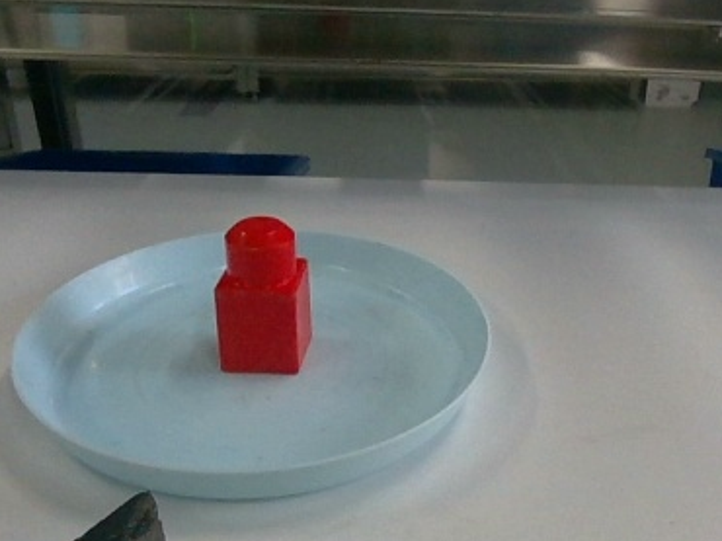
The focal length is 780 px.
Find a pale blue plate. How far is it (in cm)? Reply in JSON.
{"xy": [133, 409], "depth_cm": 30.0}
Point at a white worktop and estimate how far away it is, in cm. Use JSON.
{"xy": [658, 508], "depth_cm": 28.1}
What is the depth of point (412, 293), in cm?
37.2
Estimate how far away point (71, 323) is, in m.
0.332
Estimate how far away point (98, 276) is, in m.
0.352
